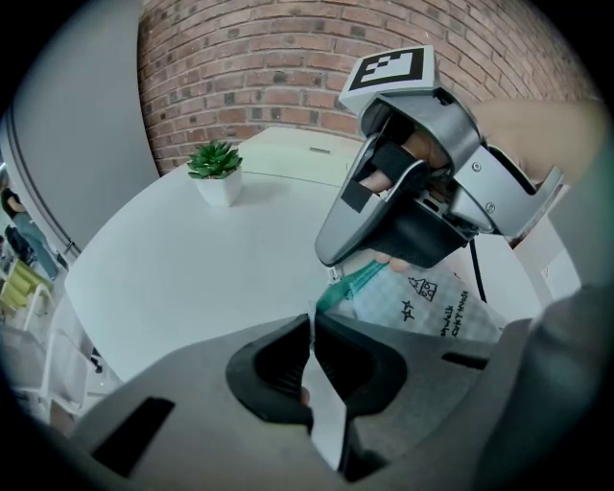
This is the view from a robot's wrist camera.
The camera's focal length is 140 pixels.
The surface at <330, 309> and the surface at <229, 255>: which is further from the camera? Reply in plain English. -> Farther: the surface at <229, 255>
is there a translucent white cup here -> No.
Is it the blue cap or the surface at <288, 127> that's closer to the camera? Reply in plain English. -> I don't see a blue cap.
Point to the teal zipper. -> <354, 285>
